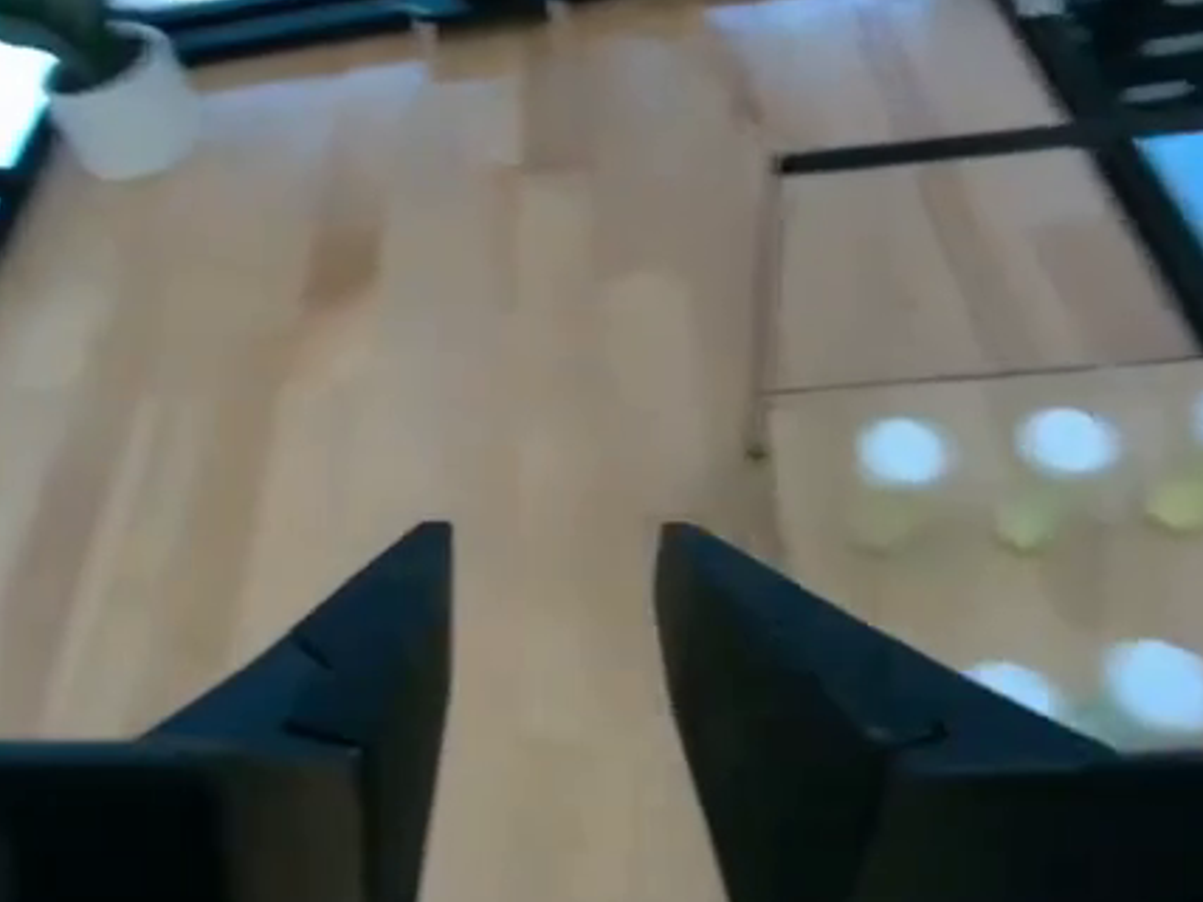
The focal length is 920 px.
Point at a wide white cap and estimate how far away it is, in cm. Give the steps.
Pixel: (902, 452)
Edge pixels: (857, 452), (948, 452)
Apparent size = 948 - 857 = 91 px
Actual size ≈ 3.0 cm
Distance from the camera = focal length * actual size / apparent size = 920 * 3.0 / 91 = 30.3 cm
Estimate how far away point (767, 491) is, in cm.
44.0
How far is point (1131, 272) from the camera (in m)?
0.47
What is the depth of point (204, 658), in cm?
44.4
